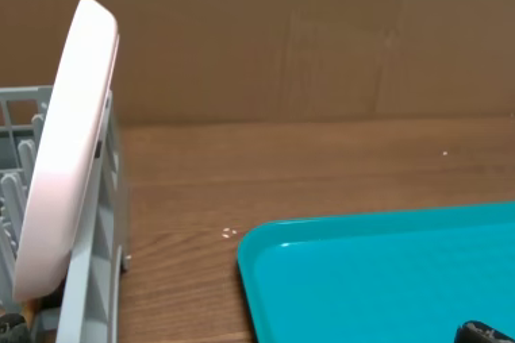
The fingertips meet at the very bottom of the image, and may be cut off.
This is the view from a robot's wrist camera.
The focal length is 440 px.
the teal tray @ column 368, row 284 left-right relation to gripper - right
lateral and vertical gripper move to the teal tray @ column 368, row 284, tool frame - 0.098 m right, 0.152 m down
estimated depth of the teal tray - 0.346 m
